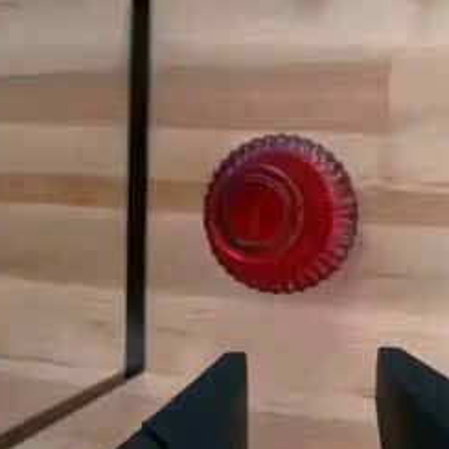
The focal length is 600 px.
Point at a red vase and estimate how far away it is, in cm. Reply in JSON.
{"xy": [280, 214], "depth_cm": 19.9}
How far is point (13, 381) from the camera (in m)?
0.347
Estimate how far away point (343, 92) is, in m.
0.298
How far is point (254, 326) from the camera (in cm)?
31.6
